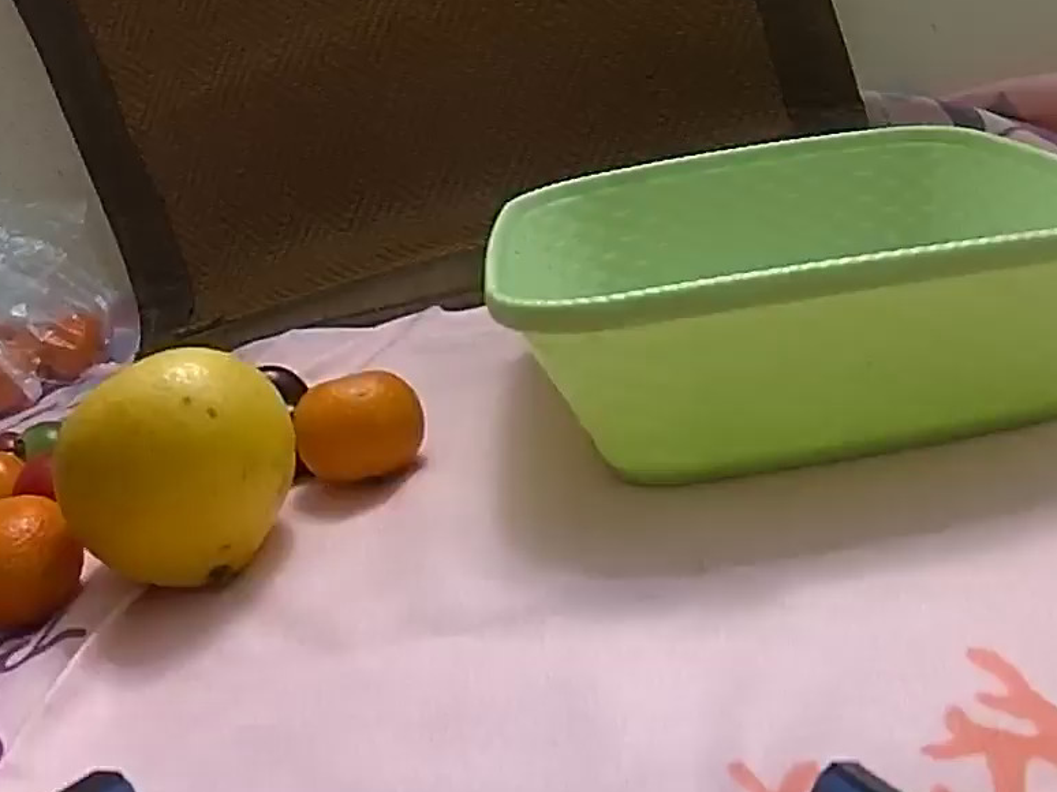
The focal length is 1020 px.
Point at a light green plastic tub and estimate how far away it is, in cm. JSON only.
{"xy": [807, 301], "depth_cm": 20.5}
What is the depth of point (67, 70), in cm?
48.7
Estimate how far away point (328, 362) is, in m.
0.401
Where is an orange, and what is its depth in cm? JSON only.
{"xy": [11, 559], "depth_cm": 26.4}
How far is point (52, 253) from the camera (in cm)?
53.6
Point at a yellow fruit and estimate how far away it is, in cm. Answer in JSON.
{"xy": [178, 460], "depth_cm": 24.2}
